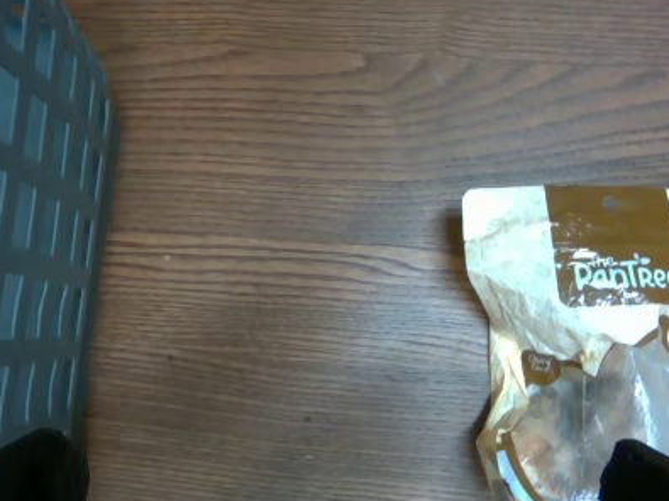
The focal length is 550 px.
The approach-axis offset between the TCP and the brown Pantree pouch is 17.8 cm.
